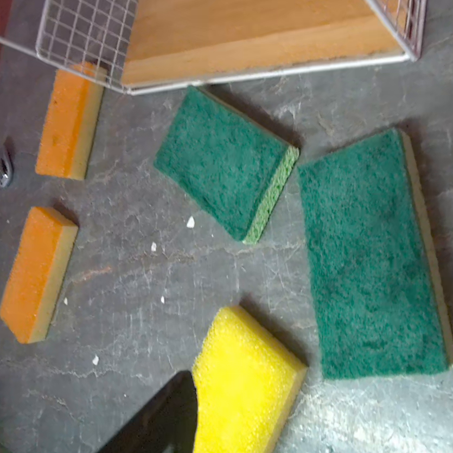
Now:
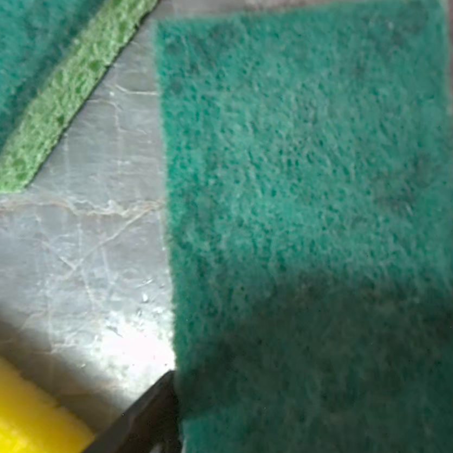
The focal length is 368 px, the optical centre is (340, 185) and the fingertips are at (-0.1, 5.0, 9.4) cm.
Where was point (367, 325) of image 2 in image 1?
[380, 272]
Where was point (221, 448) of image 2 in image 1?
[329, 332]
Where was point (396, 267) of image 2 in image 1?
[389, 245]
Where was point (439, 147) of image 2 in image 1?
[400, 191]
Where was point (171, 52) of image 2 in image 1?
[302, 176]
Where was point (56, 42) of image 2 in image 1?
[266, 181]
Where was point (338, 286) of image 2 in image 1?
[368, 257]
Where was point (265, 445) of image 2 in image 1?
[346, 329]
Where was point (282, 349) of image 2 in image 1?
[349, 287]
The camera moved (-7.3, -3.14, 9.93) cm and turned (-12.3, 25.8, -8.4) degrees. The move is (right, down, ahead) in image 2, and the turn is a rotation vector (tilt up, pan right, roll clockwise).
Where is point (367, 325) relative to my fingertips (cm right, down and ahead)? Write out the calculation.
Match in image 1: (380, 272)
Lens distortion: small
With the camera's turn undone = (380, 272) rotated by (12.3, -25.8, 8.4) degrees = (202, 185)
Parallax in x = 202 − 367 = -165 px
Pixels from centre = 202 − 340 = -138 px
Depth = (focal length × move right − pixels from centre × move ahead) ÷ parallax = (368 × (-7.3) − (-138) × 9.93) ÷ (-165) = (-2686.4 − (-1370.34)) ÷ (-165) = -1316.06 ÷ (-165) = 8.0 cm
Right of the camera = (x − centre x) × depth ÷ focal length = (367 − 340) × 8.0 ÷ 368 = 0.6 cm
Down from the camera = (y − centre y) × depth ÷ focal length = (325 − 185) × 8.0 ÷ 368 = 3.0 cm
From the fingertips = (right, down, depth) − fingertips = (0.6, 3.0, 8.0) − (-0.1, 5.0, 9.4) = (0.7, -2.0, -1.4) cm
Between the fingers? no
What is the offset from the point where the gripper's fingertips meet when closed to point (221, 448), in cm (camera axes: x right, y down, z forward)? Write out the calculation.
Match in image 1: (329, 332)
Lens distortion: small
With the camera's turn undone = (329, 332) rotated by (12.3, -25.8, 8.4) degrees = (137, 243)
Parallax in y = 243 − 448 = -205 px
Pixels from centre = 243 − 185 = 58 px
Depth = (focal length × move down − pixels from centre × move ahead) ÷ parallax = (368 × (-3.14) − 58 × 9.93) ÷ (-205) = (-1155.52 − 575.94) ÷ (-205) = -1731.46 ÷ (-205) = 8.4 cm
Right of the camera ≈ -2.8 cm
Down from the camera ≈ 5.6 cm
From the fingertips = (right, down, depth) − fingertips = (-2.8, 5.6, 8.4) − (-0.1, 5.0, 9.4) = (-2.7, 0.6, -1.0) cm
Between the fingers? maybe
